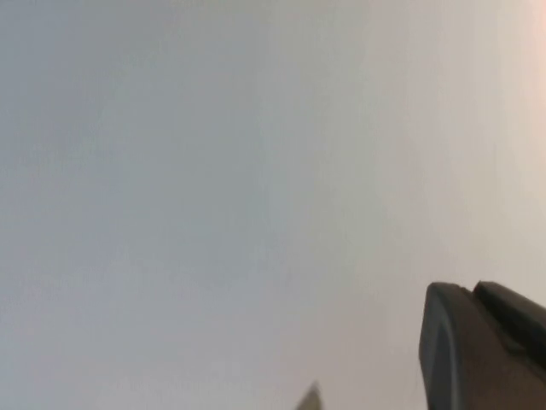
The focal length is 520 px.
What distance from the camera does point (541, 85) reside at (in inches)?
26.34

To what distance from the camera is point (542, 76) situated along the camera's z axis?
0.67 meters

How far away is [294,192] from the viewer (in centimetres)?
63.3

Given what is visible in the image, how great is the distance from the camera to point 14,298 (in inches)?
23.72
